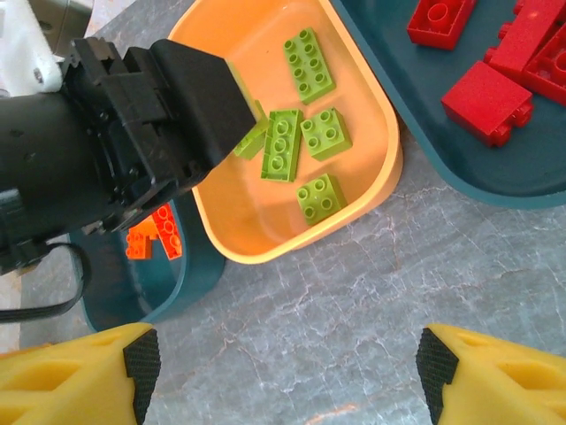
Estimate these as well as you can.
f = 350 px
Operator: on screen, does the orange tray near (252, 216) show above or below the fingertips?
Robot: The orange tray near (252, 216) appears above the fingertips in the photo.
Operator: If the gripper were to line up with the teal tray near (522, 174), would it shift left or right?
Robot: Going by the photo, right.
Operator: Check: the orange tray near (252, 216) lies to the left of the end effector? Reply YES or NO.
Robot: YES.
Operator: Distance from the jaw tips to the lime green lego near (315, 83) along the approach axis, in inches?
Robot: 9.8 in along the approach axis.
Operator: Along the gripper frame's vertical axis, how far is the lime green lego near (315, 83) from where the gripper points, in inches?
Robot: You'd move 1.6 in up.
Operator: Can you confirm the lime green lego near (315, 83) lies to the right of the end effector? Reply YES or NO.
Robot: YES.
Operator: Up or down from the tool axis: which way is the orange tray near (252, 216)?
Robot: Move the gripper down.
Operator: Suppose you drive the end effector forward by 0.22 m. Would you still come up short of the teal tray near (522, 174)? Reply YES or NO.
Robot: NO.
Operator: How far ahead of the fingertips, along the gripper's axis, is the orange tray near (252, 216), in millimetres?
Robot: Roughly 219 mm.
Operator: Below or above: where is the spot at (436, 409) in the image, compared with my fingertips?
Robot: In the image, the spot at (436, 409) is below the fingertips.
